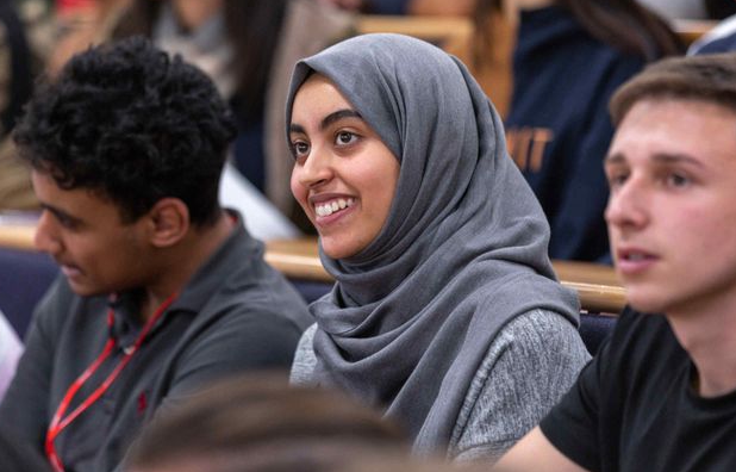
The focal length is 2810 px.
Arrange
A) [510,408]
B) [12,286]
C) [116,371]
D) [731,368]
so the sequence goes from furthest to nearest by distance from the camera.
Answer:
[12,286] > [116,371] > [510,408] > [731,368]

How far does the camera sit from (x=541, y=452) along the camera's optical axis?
3.18m

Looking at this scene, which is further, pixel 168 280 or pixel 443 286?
pixel 168 280

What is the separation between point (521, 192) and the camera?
3934 millimetres

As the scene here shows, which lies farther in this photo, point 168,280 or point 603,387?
point 168,280

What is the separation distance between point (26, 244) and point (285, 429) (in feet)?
15.8

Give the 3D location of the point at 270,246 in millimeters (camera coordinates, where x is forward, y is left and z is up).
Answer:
(5813, 201, -21)

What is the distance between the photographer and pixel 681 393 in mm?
2948

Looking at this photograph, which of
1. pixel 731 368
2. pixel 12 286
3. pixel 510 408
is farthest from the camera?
pixel 12 286

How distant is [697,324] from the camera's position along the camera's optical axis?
286cm

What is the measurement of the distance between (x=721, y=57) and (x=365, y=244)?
1088 millimetres

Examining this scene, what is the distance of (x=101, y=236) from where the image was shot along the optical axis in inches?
183

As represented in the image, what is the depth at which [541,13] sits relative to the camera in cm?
637

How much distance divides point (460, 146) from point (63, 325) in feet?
4.64

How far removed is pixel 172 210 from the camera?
15.3 feet

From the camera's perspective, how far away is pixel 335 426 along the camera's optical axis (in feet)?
5.04

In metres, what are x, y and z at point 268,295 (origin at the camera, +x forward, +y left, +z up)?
(4.59, 0.16, -0.10)

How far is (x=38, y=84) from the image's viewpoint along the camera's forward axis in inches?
199

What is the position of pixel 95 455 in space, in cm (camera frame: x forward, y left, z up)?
(458, 44, -36)

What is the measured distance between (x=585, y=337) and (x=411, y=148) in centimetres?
44

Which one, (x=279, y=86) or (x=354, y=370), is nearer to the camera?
(x=354, y=370)

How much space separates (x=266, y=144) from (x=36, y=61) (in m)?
1.51

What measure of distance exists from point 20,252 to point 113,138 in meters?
1.79
